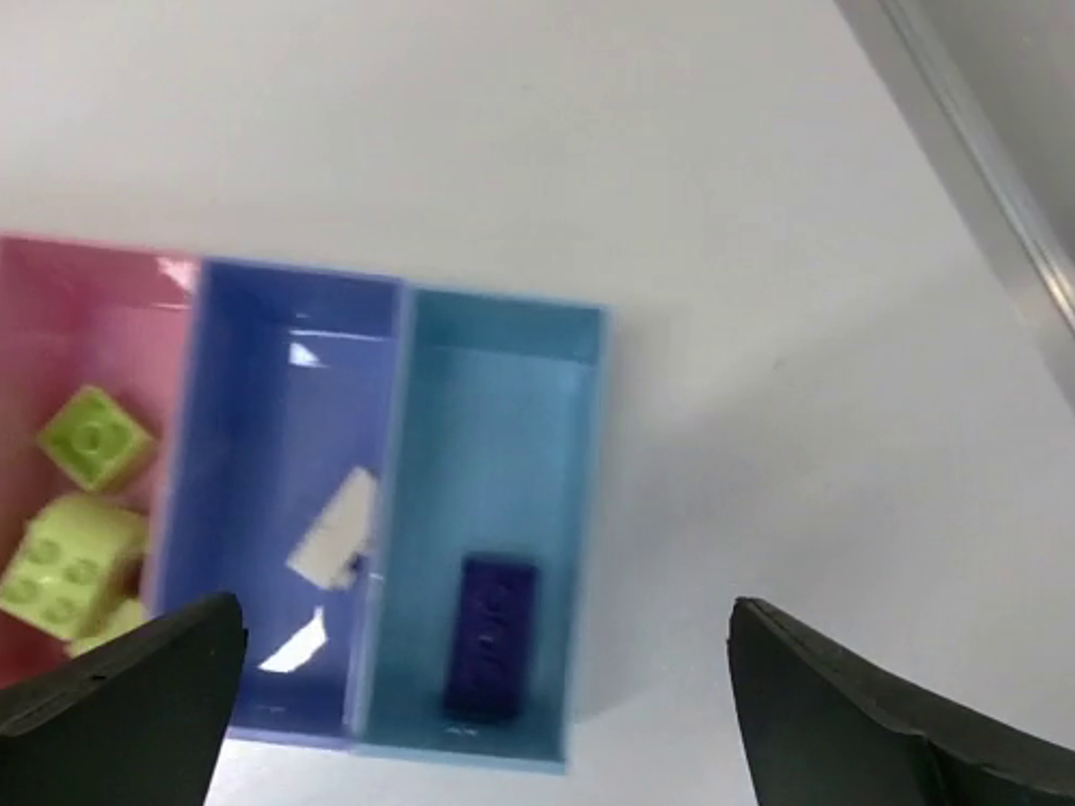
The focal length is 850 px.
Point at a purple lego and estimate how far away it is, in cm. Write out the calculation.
Location: (487, 668)
Opposite edges: (455, 634), (528, 644)
Apparent size = sqrt((528 - 455)^2 + (644 - 634)^2) = 74 px
Actual size ≈ 3.0 cm
Distance = focal length * actual size / apparent size = 850 * 3.0 / 74 = 34.5 cm
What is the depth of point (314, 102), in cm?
38.4
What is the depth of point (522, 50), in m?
0.392
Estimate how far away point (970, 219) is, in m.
0.396
